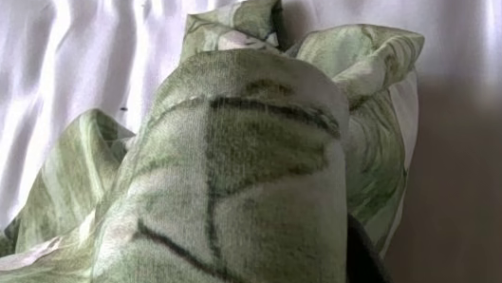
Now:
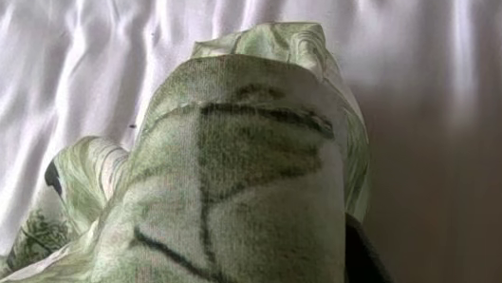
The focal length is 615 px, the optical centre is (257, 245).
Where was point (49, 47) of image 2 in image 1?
[32, 21]
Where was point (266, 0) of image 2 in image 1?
out of view
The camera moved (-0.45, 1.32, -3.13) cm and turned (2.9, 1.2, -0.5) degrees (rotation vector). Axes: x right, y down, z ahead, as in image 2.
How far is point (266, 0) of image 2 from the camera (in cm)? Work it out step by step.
Same point in image 1: out of view, so can't triangulate
Estimated depth ≈ 30.1 cm
